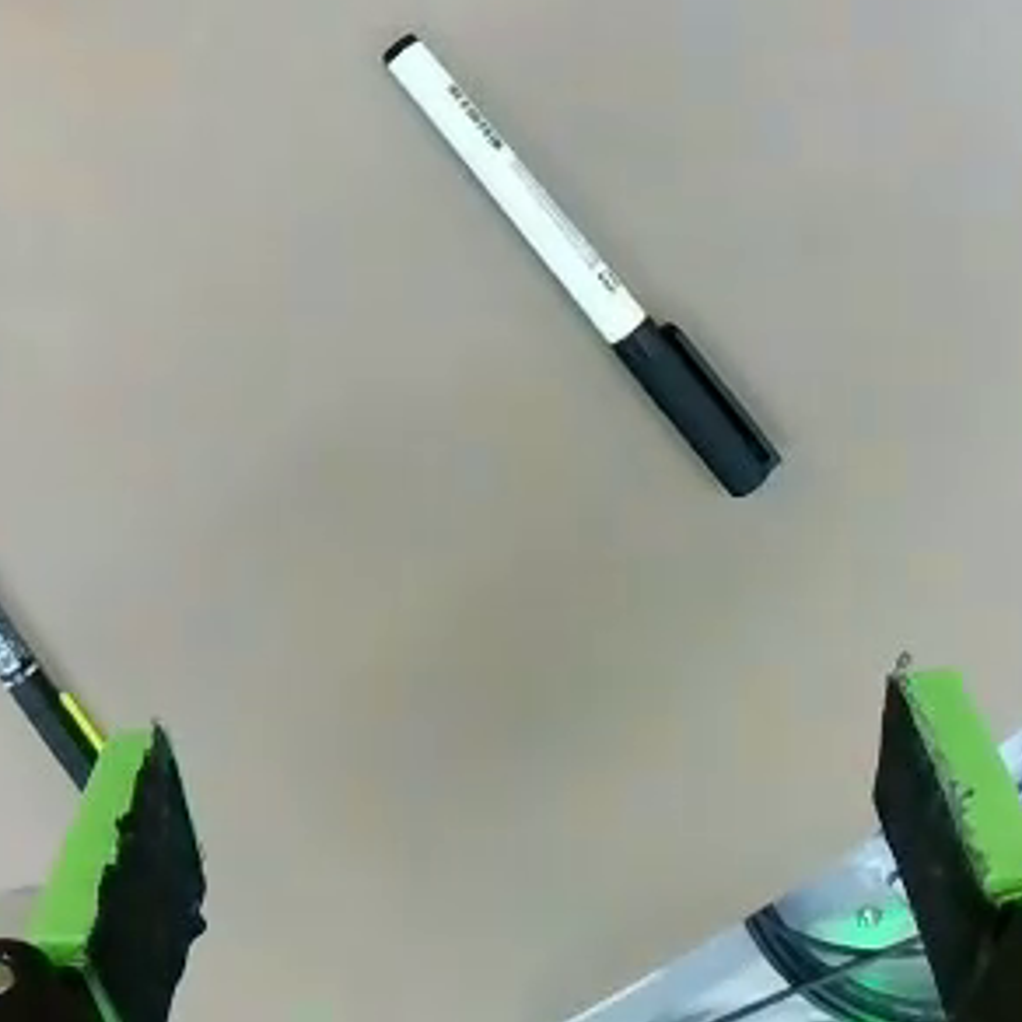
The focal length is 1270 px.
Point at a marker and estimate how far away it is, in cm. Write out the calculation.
Pixel: (656, 355)
Opposite edges: (397, 42), (762, 481)
Size in pixels = sqrt((762 - 397)^2 + (481 - 42)^2) = 571 px
True size ≈ 13.7 cm
Depth = focal length * true size / size in pixels = 1270 * 13.7 / 571 = 30.5 cm
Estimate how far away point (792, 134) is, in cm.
29.3
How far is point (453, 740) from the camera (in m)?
0.332
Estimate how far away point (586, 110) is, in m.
0.296
